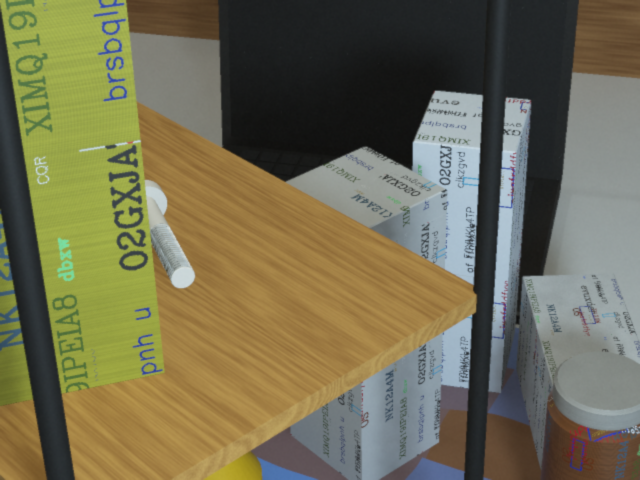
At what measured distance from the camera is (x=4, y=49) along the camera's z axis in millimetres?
409

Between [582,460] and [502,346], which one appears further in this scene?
[502,346]

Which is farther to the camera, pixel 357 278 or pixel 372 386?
pixel 372 386

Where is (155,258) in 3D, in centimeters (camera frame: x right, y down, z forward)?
(-8.1, 0.9, 68.1)

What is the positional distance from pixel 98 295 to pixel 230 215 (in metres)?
0.152

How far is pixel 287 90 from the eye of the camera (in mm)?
1224

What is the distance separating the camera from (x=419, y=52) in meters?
1.178

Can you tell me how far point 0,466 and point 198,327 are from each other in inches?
4.61

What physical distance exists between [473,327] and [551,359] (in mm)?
228

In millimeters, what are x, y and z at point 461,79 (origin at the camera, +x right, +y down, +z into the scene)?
(121, -137, 1179)

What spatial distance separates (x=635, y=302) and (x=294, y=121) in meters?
0.352

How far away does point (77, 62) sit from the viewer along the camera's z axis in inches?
20.30

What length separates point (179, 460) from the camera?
557 mm

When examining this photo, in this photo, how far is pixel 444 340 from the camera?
0.961m

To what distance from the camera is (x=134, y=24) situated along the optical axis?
58.93 inches

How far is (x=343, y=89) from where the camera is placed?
1.210m

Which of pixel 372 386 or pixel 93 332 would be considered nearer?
pixel 93 332
